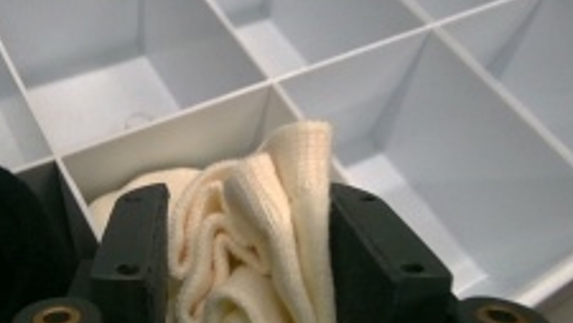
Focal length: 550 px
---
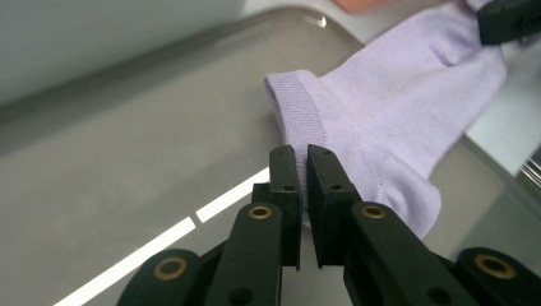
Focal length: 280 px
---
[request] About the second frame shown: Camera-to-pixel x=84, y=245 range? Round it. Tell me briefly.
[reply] 0.10 metres.
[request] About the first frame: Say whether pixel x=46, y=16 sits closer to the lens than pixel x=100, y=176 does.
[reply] no
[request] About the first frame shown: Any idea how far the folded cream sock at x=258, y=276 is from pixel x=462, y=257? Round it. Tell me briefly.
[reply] Best guess: 0.13 metres.
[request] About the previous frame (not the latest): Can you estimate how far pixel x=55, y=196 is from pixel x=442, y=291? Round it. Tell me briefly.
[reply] The distance is about 0.09 metres.
